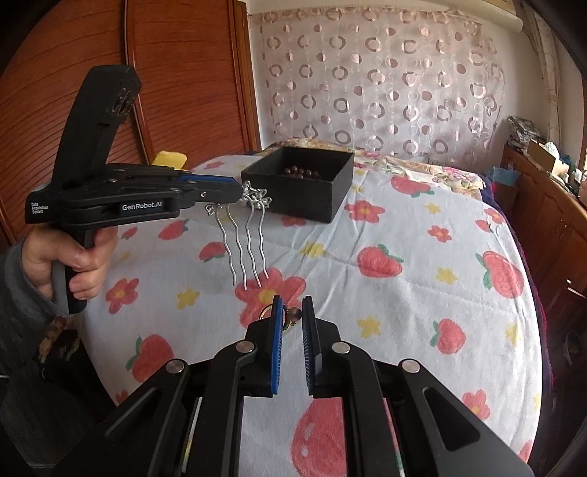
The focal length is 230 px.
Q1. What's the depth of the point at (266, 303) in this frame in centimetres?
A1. 19.5

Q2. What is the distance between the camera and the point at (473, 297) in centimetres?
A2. 17.1

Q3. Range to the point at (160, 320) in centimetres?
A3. 18.2

